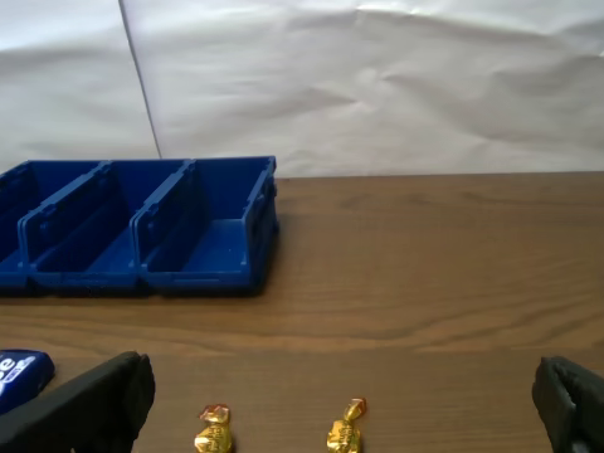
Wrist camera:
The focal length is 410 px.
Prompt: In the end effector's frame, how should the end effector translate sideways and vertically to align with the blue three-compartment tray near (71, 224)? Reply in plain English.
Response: Shift 11.0 in to the left and 4.4 in down.

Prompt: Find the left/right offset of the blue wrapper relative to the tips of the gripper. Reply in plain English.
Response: 9.0 in to the left, approximately.

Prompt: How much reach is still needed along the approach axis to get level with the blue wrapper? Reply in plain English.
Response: 4.6 in in the pointing direction.

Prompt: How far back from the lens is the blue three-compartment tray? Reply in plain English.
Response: About 15.9 in from the camera.

